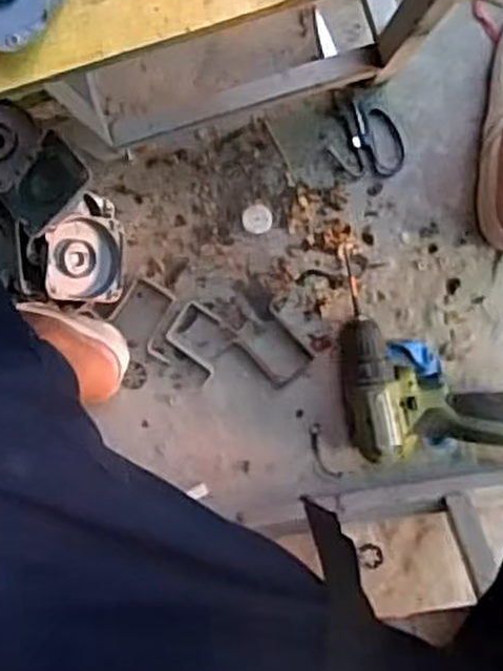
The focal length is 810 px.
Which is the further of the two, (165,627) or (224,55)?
(224,55)

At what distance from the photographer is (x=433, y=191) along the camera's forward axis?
0.85 metres

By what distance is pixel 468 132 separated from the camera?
84.4 cm

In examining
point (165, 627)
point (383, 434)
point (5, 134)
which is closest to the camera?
point (165, 627)

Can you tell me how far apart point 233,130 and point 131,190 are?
12.6 cm

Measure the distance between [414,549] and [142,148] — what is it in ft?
1.62

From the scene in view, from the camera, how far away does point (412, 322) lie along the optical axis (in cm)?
86.6

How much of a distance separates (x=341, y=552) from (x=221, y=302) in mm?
321

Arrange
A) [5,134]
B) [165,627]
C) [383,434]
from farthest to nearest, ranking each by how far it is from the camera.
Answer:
[383,434], [5,134], [165,627]

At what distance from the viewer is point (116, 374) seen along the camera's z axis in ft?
2.71

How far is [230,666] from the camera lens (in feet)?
1.57

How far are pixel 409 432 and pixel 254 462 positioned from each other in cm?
16.2

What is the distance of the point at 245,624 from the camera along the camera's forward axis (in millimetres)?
479

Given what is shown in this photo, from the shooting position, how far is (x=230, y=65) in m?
0.84

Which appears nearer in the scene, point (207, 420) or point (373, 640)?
point (373, 640)

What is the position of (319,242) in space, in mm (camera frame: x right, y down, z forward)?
(69, -99, 852)

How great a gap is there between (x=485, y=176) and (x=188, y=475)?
1.408 ft

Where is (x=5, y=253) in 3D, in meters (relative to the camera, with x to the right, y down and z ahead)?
(-0.243, -0.080, 0.778)

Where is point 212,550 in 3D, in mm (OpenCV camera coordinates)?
(-25, 120, 491)

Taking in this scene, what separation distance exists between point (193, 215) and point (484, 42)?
346mm

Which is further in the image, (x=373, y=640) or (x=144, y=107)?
(x=144, y=107)

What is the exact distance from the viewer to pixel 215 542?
505 mm

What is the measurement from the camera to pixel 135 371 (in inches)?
34.39
